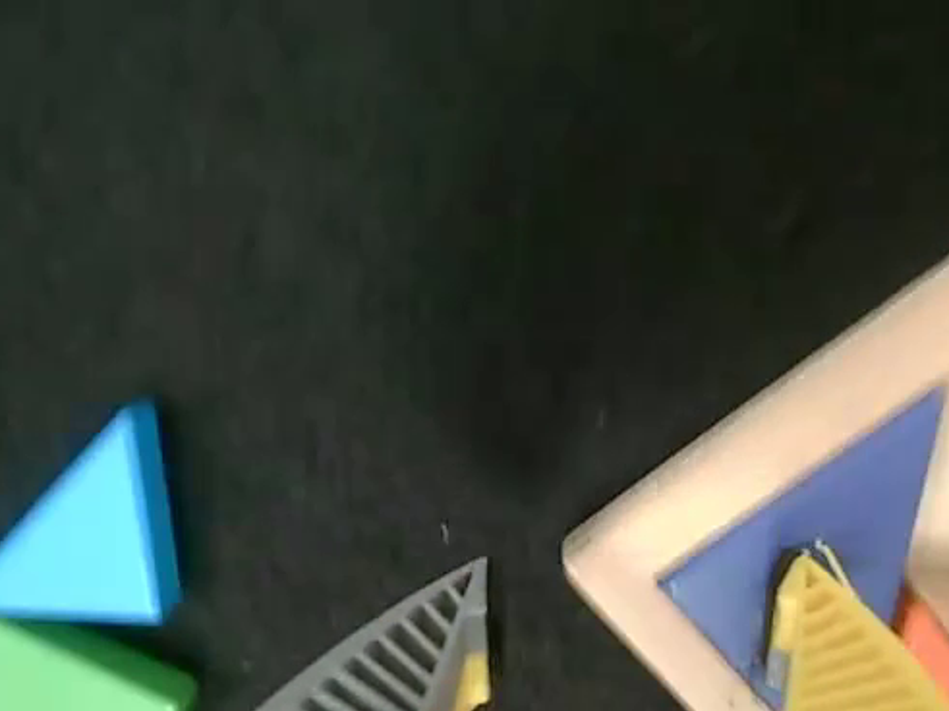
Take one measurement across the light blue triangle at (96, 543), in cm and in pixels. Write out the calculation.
True span ≈ 2.5 cm
Edges: (43, 495), (170, 611)
Span in pixels = √((170 − 43)² + (611 − 495)²) = 172 px
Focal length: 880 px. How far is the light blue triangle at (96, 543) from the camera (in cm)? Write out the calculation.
Depth = focal length × true span ÷ span in pixels = 880 × 2.5 ÷ 172 = 12.8 cm
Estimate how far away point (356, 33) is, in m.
0.112
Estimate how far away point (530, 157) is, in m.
0.115
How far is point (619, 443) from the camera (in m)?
0.129
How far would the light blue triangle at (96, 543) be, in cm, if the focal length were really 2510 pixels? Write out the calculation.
Depth = focal length × true span ÷ span in pixels = 2510 × 2.5 ÷ 172 = 36.5 cm
